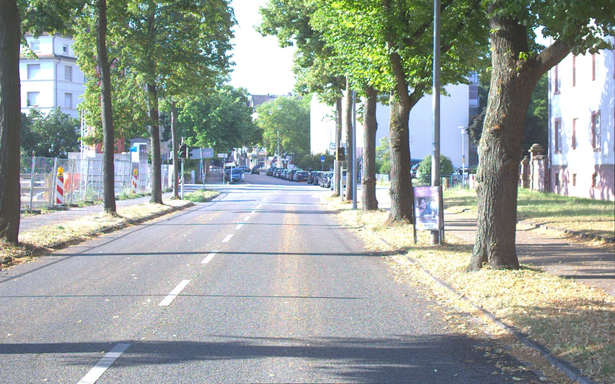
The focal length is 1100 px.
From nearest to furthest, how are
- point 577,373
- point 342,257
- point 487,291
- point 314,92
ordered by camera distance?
point 577,373 → point 487,291 → point 342,257 → point 314,92

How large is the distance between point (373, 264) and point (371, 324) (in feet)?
26.1

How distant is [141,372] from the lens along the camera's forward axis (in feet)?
28.4

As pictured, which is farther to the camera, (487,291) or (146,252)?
(146,252)

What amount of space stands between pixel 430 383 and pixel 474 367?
33.5 inches

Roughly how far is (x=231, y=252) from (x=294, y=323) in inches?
433

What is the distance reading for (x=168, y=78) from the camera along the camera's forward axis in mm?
45080

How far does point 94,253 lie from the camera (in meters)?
23.0

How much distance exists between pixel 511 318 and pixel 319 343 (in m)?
2.19

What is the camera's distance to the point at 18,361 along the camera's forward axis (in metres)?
9.27

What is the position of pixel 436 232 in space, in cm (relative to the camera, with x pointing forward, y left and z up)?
(2223, -265, -89)

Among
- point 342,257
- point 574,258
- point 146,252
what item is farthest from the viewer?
point 146,252

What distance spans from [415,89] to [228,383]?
20027 millimetres

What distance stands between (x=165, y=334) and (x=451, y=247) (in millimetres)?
12175

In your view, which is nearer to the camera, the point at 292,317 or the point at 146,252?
the point at 292,317

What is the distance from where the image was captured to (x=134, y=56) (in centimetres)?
4404

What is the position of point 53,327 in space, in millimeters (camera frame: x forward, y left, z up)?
(11481, 2633, -1454)

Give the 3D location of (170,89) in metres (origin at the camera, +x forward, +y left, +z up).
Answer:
(46.43, 5.69, 4.16)

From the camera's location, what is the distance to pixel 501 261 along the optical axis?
1487cm

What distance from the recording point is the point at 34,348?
9980mm

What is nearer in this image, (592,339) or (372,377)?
(372,377)

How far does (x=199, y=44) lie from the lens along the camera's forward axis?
48950mm

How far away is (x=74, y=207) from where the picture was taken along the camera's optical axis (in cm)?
4223
